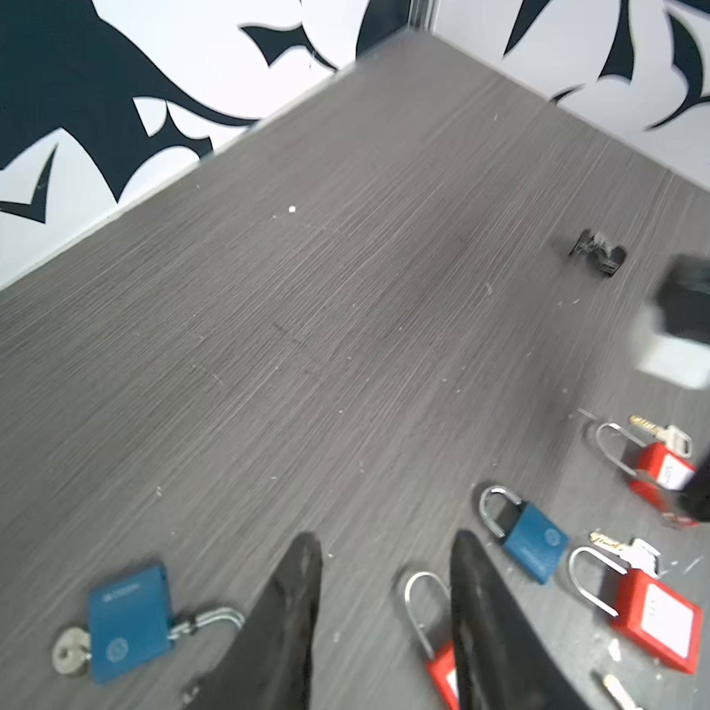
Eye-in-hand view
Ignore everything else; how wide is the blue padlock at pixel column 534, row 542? 36 mm
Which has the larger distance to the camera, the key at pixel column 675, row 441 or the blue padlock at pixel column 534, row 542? the key
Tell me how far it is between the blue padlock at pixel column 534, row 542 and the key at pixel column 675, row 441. 167 mm
